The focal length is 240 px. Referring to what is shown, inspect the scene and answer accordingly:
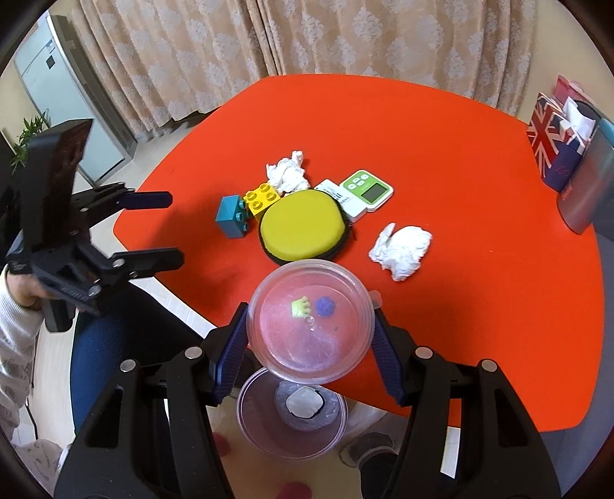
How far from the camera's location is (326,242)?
18.5 centimetres

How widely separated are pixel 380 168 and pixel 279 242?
150mm

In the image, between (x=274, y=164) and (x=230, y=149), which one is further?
(x=230, y=149)

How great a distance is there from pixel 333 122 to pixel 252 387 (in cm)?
50.4

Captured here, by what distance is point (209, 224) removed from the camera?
25.3cm

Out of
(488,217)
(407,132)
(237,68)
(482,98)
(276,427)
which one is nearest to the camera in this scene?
(488,217)

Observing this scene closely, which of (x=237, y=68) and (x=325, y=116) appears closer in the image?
(x=325, y=116)

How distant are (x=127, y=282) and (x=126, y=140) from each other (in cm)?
222.9

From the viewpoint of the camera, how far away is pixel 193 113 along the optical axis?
4.735 feet

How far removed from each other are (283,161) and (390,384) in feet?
0.77

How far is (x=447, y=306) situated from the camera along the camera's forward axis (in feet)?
0.54

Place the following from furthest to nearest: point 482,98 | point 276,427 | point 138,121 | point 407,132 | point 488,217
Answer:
1. point 138,121
2. point 482,98
3. point 276,427
4. point 407,132
5. point 488,217

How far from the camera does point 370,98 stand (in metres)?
0.34

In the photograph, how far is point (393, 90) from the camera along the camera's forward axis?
35.5 centimetres

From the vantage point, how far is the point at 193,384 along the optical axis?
0.06 m

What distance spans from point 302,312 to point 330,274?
0.88 inches

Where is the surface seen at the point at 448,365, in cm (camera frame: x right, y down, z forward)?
(5.0, 4.1, 6.5)

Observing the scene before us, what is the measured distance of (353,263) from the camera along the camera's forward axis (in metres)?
0.20

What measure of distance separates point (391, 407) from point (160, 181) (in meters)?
0.43

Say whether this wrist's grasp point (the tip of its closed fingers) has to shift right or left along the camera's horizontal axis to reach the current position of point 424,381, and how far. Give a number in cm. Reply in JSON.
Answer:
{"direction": "right", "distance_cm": 3.6}

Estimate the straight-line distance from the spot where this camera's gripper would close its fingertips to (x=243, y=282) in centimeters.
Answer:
10.0

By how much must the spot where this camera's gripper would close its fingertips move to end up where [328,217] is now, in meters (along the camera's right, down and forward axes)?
(0.017, -0.062, 0.066)

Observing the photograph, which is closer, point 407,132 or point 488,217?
point 488,217

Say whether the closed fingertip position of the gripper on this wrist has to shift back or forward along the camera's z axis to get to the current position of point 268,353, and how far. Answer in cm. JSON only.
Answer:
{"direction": "back", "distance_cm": 2.8}

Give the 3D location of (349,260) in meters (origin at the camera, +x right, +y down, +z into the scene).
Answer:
(0.037, 0.010, 0.202)

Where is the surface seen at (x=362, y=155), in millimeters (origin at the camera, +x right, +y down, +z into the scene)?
(67, -113, 266)

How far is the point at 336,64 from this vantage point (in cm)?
90.1
